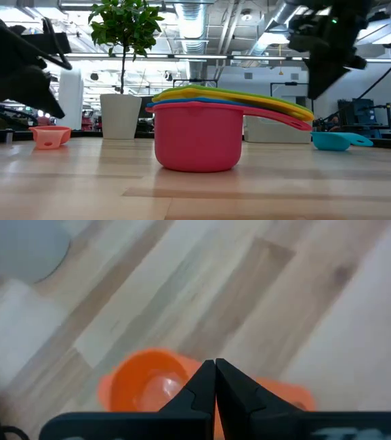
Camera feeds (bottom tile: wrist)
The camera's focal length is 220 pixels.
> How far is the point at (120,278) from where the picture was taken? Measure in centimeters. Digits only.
23.3
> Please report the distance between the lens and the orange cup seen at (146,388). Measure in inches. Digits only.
6.6
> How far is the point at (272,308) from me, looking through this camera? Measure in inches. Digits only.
6.5
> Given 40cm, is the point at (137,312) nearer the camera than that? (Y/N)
Y
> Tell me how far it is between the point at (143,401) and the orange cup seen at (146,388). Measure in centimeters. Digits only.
1.0
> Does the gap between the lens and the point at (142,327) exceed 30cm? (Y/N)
N
